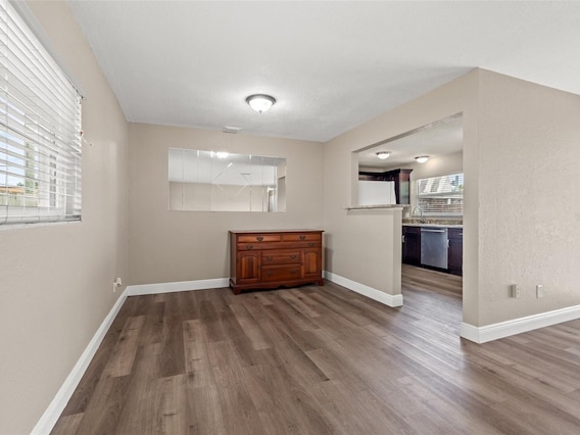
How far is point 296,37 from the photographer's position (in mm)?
2071

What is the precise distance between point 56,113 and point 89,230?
87cm

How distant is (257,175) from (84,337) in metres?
3.16

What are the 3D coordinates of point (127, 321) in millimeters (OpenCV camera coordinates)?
(-1662, 1057, 2902)

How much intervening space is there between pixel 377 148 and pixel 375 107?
80.9 inches

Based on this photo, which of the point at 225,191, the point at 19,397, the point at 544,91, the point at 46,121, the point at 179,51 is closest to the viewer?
the point at 19,397

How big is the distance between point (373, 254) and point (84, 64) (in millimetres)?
3501

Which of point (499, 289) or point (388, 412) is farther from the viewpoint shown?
point (499, 289)

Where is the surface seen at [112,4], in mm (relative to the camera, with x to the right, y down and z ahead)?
(-1084, -1302, 1738)

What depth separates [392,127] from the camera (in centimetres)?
347

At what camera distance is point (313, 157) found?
499cm

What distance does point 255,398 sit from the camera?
1.70m

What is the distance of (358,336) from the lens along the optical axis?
2.59 meters

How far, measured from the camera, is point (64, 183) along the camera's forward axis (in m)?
1.74

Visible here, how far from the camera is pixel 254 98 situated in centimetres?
302

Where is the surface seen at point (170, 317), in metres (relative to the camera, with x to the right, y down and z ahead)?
(-1.28, 1.06, 3.04)

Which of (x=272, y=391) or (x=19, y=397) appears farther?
(x=272, y=391)

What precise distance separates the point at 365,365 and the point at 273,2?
2.49m

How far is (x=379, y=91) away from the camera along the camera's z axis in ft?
9.77

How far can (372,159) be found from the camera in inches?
251

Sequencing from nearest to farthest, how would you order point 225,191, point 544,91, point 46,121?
point 46,121
point 544,91
point 225,191

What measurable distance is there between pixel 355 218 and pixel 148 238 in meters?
2.94

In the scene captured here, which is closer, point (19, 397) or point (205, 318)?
point (19, 397)
